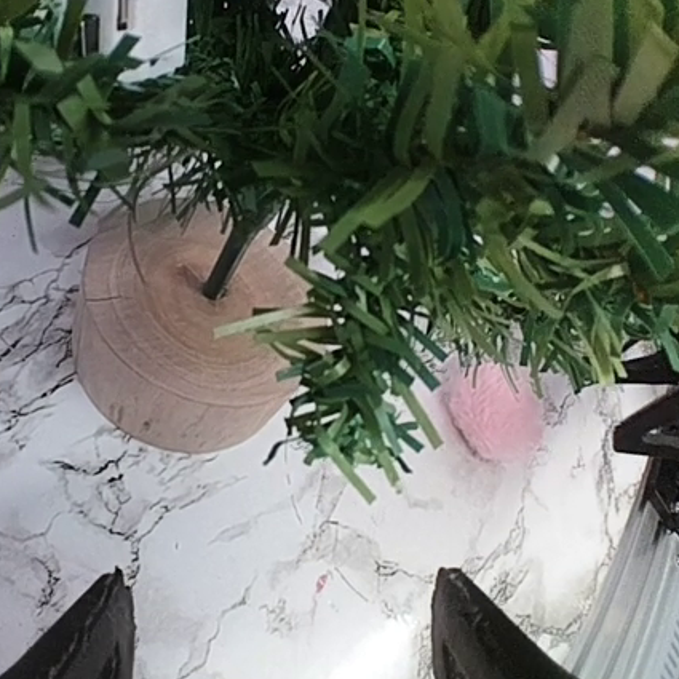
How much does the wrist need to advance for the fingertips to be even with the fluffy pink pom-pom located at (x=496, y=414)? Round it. 21 centimetres
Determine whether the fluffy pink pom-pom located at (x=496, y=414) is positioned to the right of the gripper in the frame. Yep
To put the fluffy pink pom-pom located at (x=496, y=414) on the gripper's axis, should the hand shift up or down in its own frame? Down
